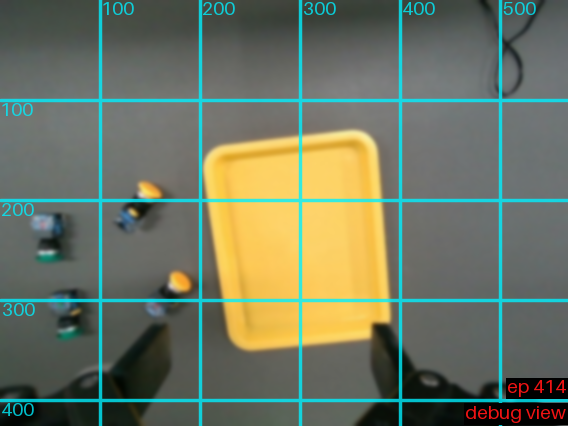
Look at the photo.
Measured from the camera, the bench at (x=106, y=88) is 538 mm away.
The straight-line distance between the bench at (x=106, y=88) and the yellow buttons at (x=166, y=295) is 343 mm.
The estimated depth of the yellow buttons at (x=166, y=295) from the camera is 559 mm.
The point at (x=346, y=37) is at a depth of 515 mm.
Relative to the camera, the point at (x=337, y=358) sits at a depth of 594 mm.
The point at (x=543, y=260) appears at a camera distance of 557 mm.
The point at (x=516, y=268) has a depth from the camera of 560 mm.
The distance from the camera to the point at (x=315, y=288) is 575 mm.
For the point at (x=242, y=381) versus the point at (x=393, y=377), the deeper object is the point at (x=242, y=381).
